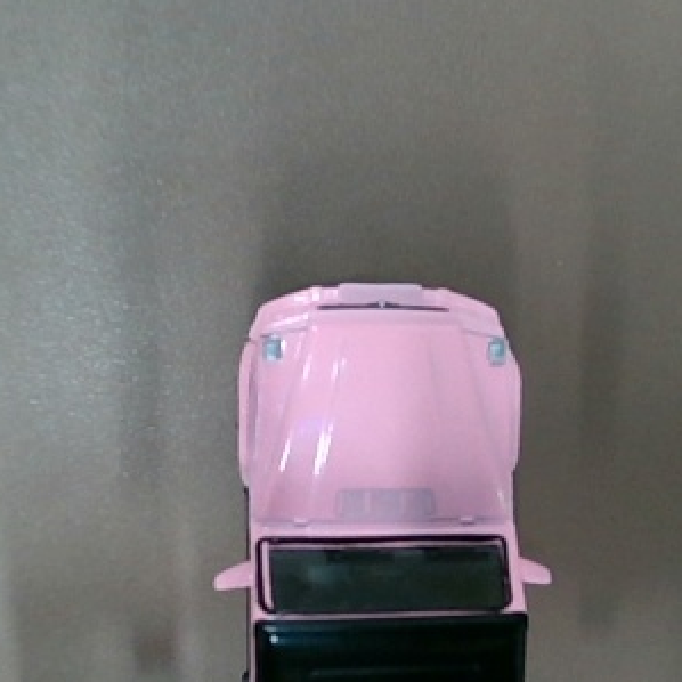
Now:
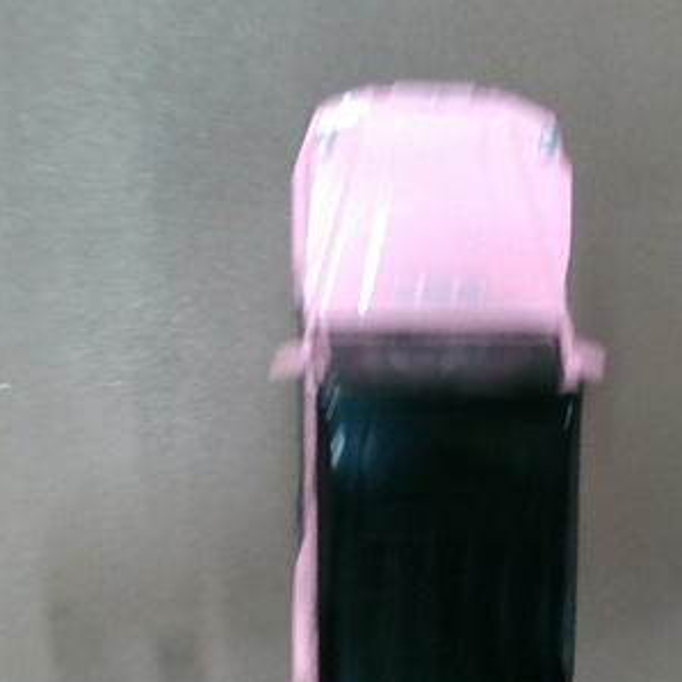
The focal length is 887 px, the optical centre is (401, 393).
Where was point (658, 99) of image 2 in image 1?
out of view
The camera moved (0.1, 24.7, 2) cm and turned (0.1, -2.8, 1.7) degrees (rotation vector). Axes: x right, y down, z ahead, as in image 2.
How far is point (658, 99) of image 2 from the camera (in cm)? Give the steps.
Match in image 1: out of view, so can't triangulate
Estimated depth ~ 18.3 cm
